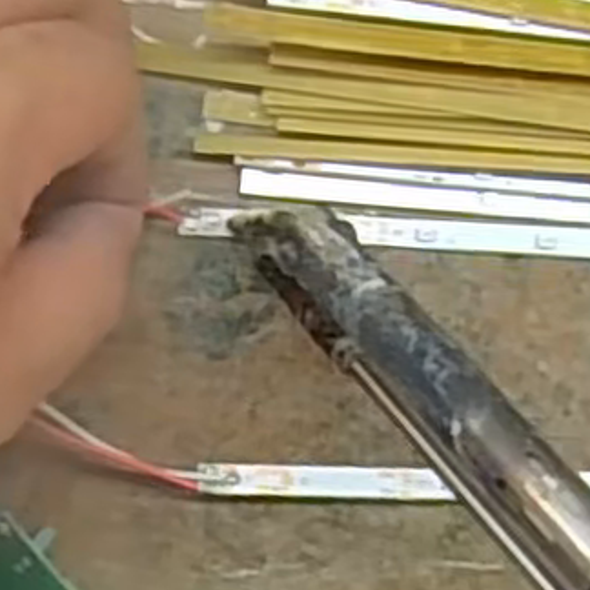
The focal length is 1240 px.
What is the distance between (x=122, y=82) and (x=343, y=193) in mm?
68

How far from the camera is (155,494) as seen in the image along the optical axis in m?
0.26

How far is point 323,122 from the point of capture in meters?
0.26

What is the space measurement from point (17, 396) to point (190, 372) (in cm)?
6.3

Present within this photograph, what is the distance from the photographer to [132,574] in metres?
0.26

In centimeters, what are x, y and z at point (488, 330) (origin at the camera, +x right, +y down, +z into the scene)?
(4.1, 0.7, 26.9)

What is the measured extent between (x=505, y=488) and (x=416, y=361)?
0.03m

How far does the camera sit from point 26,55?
0.19 m

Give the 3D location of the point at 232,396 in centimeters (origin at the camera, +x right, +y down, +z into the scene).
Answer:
(-1.3, 2.1, 26.5)

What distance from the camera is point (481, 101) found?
0.847 feet

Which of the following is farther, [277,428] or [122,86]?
[277,428]

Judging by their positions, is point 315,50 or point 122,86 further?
point 315,50

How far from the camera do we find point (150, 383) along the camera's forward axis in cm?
26.3

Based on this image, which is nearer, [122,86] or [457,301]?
[122,86]

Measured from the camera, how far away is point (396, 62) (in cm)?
25.4

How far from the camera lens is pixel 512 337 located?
270mm

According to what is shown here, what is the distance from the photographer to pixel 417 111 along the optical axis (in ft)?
0.85

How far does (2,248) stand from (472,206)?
11.2 centimetres

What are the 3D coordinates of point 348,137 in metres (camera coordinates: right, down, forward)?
(0.011, -0.033, 0.260)

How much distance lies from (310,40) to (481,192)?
4.9cm
